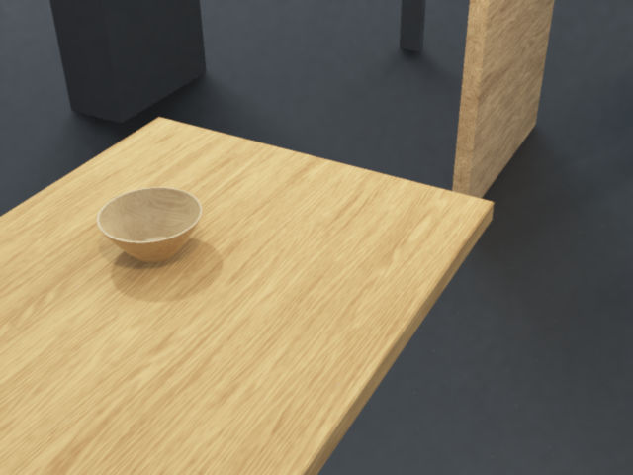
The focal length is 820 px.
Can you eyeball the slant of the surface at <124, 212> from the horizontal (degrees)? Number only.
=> 58
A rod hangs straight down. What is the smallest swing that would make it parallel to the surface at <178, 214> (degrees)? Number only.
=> 35
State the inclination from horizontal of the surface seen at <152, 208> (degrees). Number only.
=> 56
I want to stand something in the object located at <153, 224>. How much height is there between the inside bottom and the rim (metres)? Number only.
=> 0.049
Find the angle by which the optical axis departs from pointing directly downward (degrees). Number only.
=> 56
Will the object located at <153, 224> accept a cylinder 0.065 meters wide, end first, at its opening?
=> Yes.
